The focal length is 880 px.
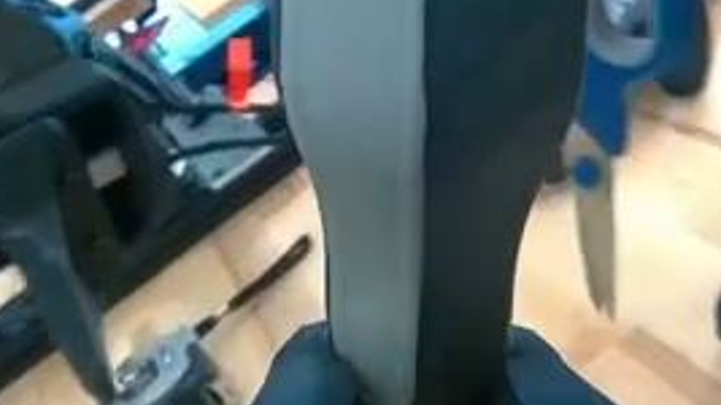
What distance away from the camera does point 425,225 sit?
0.083m

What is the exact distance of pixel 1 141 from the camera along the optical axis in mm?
233

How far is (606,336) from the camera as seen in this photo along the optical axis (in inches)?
13.03

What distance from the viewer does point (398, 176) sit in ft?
0.268

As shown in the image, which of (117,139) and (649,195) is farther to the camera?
(649,195)

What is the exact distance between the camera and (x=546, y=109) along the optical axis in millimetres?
82

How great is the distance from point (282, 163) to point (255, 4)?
1.116 m

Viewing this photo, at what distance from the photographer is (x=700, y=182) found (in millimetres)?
369

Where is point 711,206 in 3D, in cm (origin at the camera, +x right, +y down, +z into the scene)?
(14.3, 0.2, 35.5)

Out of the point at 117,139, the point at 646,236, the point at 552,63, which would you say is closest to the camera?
the point at 552,63

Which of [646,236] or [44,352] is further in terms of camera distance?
[44,352]

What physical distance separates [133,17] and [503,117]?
1964mm

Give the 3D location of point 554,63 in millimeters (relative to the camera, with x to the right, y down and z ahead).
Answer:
(18, -13, 80)

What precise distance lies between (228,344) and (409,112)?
0.398 meters

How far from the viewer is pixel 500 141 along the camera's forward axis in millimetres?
82

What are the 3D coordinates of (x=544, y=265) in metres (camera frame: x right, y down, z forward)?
(0.080, 0.027, 0.380)

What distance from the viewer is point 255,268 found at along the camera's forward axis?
50.8 cm

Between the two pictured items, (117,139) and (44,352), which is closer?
(117,139)

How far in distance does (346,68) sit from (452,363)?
1.24 inches

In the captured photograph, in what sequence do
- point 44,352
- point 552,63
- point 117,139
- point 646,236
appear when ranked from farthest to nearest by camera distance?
1. point 44,352
2. point 646,236
3. point 117,139
4. point 552,63

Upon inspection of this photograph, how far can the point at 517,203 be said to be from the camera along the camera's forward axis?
0.280ft

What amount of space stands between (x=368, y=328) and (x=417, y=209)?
1.4 centimetres

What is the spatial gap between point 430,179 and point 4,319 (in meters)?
0.539
